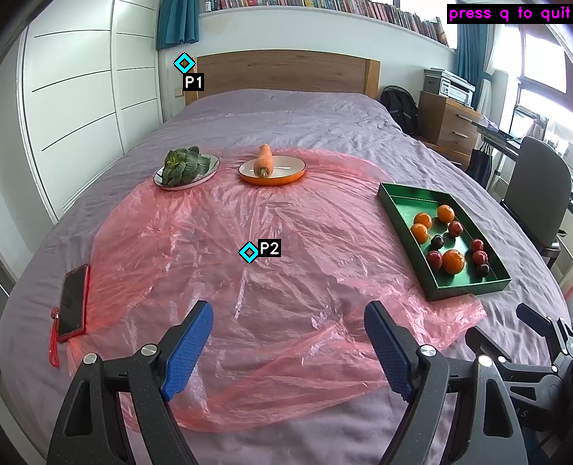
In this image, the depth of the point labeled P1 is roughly 1.306 metres.
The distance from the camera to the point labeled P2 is 0.344 metres.
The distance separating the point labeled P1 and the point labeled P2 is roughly 1.845 metres.
